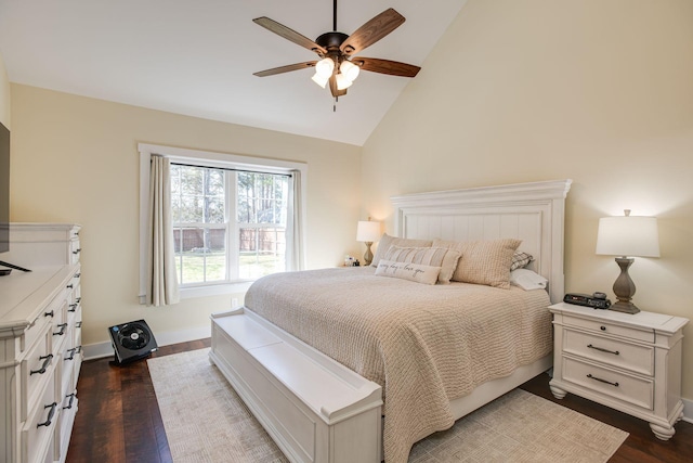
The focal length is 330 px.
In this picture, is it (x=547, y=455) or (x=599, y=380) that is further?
(x=599, y=380)

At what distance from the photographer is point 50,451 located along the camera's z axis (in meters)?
1.42

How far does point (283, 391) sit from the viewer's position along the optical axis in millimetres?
1764

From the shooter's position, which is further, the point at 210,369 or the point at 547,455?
the point at 210,369

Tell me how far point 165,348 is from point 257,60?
297 centimetres

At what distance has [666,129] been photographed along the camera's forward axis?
88.7 inches

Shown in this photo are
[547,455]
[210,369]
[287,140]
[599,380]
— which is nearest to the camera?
[547,455]

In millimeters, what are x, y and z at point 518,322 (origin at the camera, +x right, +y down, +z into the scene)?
(1186, 629, 2309)

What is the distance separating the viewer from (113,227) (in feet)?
10.5

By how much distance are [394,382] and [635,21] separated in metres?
2.96

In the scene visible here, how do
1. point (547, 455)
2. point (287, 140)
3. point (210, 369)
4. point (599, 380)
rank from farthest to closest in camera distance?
point (287, 140), point (210, 369), point (599, 380), point (547, 455)

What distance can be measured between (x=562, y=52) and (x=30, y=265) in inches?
171

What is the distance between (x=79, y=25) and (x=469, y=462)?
12.8 feet

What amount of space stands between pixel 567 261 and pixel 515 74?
1.75 m

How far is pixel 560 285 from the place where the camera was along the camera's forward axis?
8.91 feet

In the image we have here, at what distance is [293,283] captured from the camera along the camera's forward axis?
2.64m

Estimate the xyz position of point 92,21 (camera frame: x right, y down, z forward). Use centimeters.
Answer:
(-190, -157, 250)

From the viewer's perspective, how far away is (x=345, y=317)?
186 centimetres

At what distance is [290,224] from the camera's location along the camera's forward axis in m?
4.31

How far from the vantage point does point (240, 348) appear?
231 centimetres

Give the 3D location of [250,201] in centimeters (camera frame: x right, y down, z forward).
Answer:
(-119, -38, 414)

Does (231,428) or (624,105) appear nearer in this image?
(231,428)

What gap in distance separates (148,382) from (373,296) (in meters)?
1.96
